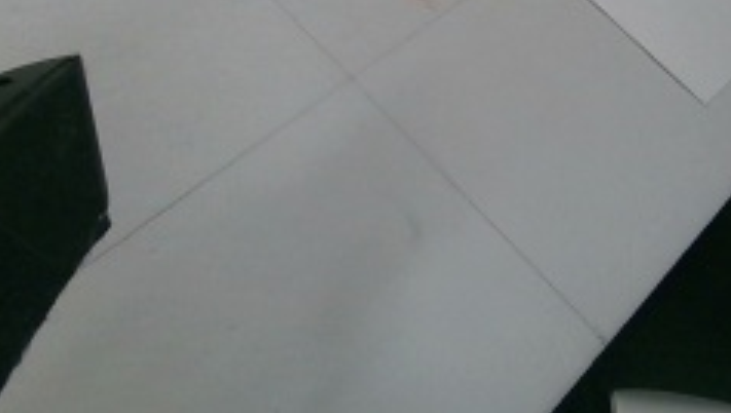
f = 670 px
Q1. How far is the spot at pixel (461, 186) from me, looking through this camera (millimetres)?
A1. Maybe 199 mm.

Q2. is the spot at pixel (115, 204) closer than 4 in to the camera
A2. no

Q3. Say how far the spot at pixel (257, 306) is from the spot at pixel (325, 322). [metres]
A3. It's about 0.018 m.

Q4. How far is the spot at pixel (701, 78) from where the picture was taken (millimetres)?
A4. I'd say 232 mm.

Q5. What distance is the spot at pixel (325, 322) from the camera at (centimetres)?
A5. Roughly 17.7 cm from the viewpoint.

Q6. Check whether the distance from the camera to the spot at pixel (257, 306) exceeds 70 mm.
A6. yes

